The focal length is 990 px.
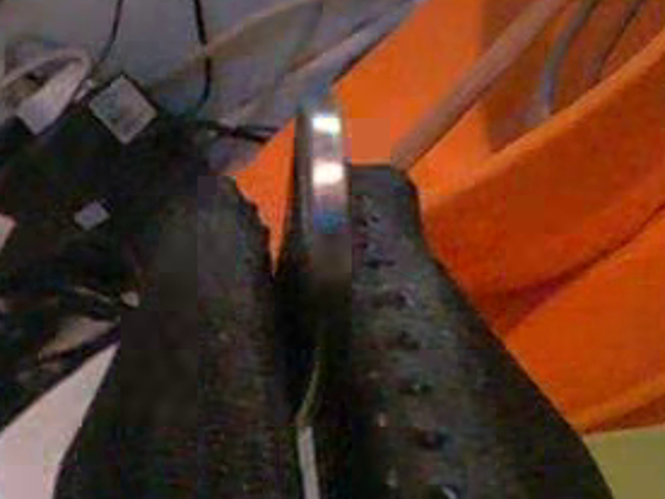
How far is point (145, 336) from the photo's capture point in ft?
0.24

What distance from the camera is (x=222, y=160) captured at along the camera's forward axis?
23.90 inches

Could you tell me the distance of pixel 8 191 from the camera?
22.68 inches

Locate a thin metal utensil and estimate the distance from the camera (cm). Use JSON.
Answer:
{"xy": [319, 213], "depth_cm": 7.8}

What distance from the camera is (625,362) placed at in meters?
0.23

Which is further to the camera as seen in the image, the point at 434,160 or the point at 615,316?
the point at 434,160

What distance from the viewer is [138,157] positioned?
0.58 meters

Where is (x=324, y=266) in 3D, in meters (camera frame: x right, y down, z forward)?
(-0.001, 0.001, 0.076)

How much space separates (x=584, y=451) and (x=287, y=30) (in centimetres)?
51.0

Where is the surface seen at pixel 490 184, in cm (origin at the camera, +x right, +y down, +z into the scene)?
(3.4, -1.4, 21.7)

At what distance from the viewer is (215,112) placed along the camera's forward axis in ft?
2.03

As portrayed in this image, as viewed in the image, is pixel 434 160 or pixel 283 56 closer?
pixel 434 160

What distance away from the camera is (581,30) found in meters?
0.29

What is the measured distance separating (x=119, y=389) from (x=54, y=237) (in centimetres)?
52.7

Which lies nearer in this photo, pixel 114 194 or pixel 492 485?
pixel 492 485

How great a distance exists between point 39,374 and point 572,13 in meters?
0.31

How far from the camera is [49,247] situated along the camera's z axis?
576 millimetres

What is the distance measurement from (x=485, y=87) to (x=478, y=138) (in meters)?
0.03
